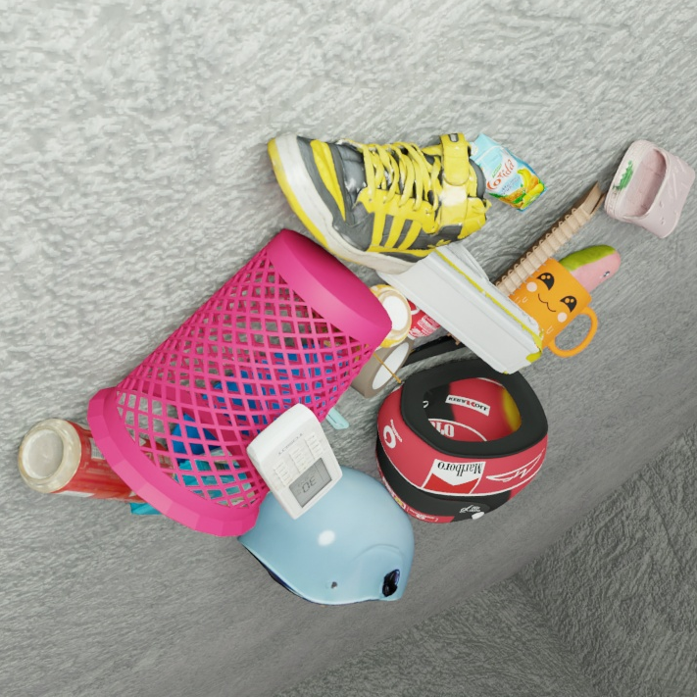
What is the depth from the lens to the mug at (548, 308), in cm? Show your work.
Edge pixels: (526, 278), (587, 346)
Real size across the line of sight ~ 10.9 cm
Apparent size = sqrt((587 - 526)**2 + (346 - 278)**2) = 91 px
Focal length ~ 900 px
Distance = focal length * real size / apparent size = 900 * 10.9 / 91 = 107.8 cm
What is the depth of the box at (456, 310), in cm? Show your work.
Edge pixels: (420, 259), (539, 356)
Real size across the line of sight ~ 15.9 cm
Apparent size = sqrt((539 - 420)**2 + (356 - 259)**2) = 154 px
Distance = focal length * real size / apparent size = 900 * 15.9 / 154 = 92.9 cm
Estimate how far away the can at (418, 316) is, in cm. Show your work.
Edge pixels: (472, 255), (409, 339)
Real size across the line of sight ~ 11.4 cm
Apparent size = sqrt((472 - 409)**2 + (339 - 255)**2) = 105 px
Distance = focal length * real size / apparent size = 900 * 11.4 / 105 = 97.7 cm
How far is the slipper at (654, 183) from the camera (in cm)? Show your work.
Edge pixels: (653, 143), (621, 221)
Real size across the line of sight ~ 10.1 cm
Apparent size = sqrt((653 - 621)**2 + (221 - 143)**2) = 84 px
Distance = focal length * real size / apparent size = 900 * 10.1 / 84 = 108.2 cm
